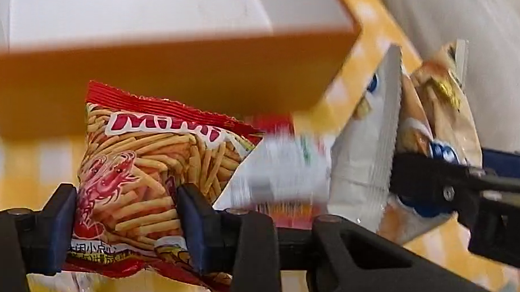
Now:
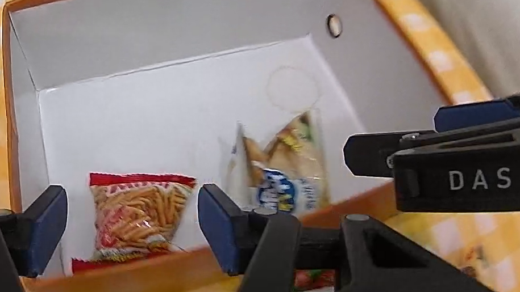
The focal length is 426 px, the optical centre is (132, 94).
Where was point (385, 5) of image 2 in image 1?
out of view
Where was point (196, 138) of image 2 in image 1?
[135, 29]
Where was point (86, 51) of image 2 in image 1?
out of view
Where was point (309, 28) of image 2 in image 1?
out of view
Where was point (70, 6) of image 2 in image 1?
out of view
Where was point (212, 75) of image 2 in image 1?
out of view
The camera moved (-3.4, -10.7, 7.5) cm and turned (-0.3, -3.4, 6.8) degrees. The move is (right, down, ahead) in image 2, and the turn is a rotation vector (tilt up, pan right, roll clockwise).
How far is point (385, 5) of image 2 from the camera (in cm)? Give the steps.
Same point in image 1: out of view, so can't triangulate
Estimated depth ≈ 28.8 cm
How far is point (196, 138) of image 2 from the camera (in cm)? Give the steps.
Same point in image 1: (135, 29)
Lens distortion: small
With the camera's turn undone = (135, 29) rotated by (0.3, 3.4, -6.8) degrees = (152, 25)
Disparity in y = 25 - 138 = -113 px
Pixels from centre = 25 - 94 = -69 px
Depth = (focal length · move down - pixels from centre · move ahead) / disparity = (426 · (-10.7) - (-69) · 7.5) / (-113) = (-4558.2 - (-517.5)) / (-113) = -4040.7 / (-113) = 35.8 cm
